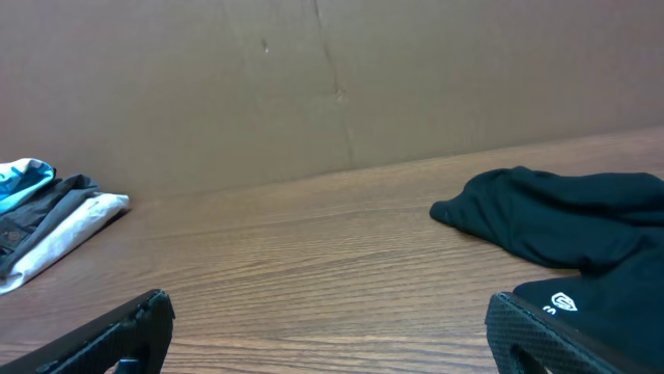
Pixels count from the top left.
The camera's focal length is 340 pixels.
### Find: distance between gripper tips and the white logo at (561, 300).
26.1 centimeters

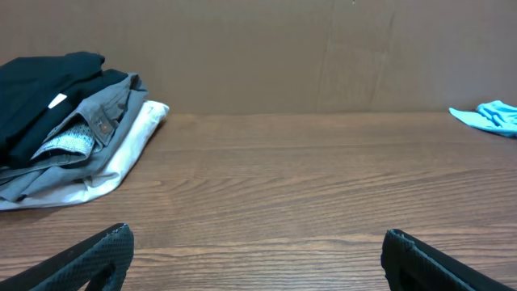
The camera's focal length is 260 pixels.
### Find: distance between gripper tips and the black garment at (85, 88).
38.9 centimeters

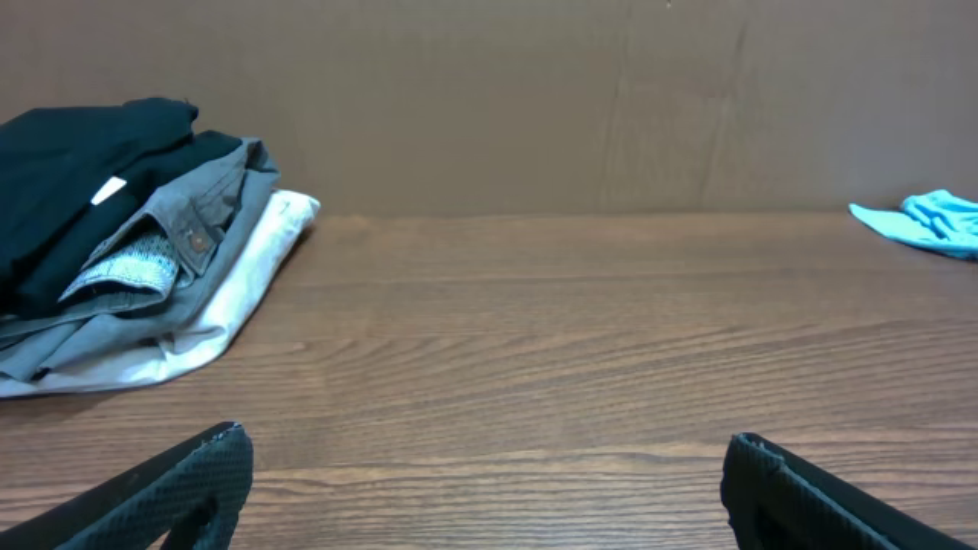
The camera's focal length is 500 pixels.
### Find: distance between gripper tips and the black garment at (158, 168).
38.7 centimeters

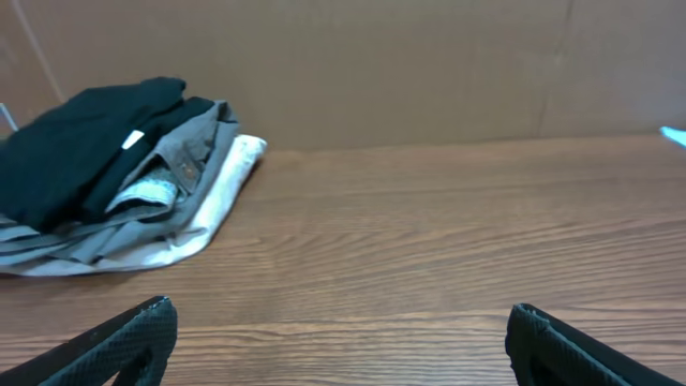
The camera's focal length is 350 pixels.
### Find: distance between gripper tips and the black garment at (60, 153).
37.1 centimeters

